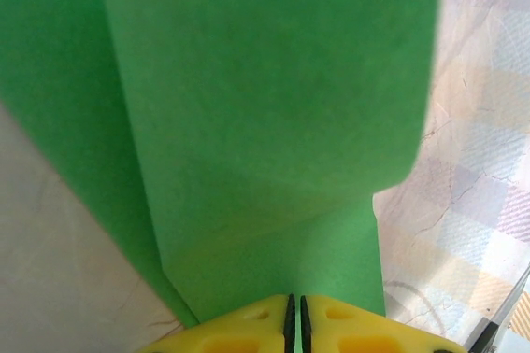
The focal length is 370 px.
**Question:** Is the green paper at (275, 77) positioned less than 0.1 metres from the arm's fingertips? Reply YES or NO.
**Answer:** YES.

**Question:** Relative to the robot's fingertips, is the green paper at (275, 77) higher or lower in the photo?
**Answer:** Higher.

